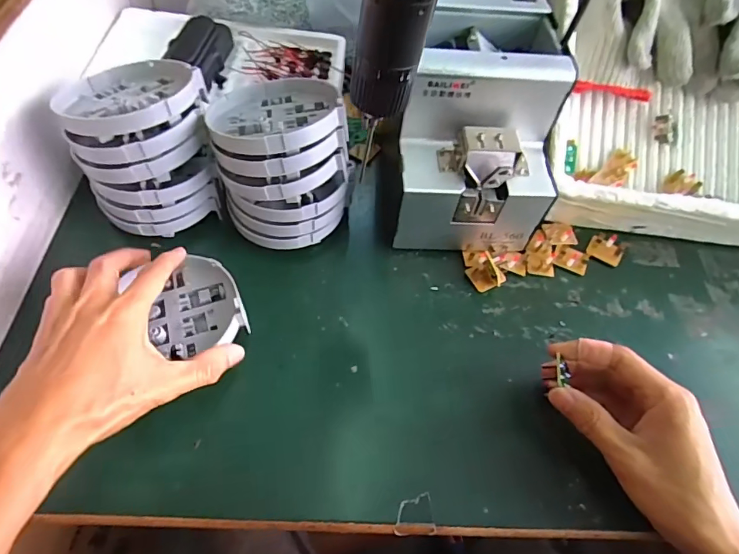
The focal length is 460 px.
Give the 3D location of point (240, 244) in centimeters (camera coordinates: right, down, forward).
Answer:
(-11.6, -2.9, 41.5)

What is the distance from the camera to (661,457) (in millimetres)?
285

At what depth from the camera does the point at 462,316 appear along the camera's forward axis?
39.3 centimetres

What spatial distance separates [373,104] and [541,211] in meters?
0.194

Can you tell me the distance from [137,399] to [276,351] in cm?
11.3

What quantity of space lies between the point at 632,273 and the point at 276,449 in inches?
13.92

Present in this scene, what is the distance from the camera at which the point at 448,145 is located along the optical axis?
1.253ft

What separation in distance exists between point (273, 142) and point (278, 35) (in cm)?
23.7

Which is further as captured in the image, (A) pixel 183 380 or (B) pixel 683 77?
(B) pixel 683 77

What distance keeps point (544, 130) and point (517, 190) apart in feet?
0.209

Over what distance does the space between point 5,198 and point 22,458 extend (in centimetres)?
21.2

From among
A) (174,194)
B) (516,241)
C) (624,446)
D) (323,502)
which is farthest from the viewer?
(516,241)

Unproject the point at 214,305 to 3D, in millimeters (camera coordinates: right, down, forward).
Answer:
(-121, 23, 356)

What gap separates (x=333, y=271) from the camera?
1.335ft

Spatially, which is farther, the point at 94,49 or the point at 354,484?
the point at 94,49

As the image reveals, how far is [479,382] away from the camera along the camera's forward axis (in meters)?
0.362

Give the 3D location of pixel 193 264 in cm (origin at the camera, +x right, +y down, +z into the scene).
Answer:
(-14.5, -1.0, 37.9)

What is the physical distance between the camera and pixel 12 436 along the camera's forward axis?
23.0 centimetres

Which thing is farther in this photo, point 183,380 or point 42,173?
point 42,173

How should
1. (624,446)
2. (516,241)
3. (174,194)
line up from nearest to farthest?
(624,446), (174,194), (516,241)

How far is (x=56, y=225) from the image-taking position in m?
0.403

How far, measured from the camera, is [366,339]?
1.228 ft

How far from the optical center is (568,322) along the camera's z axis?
0.397m
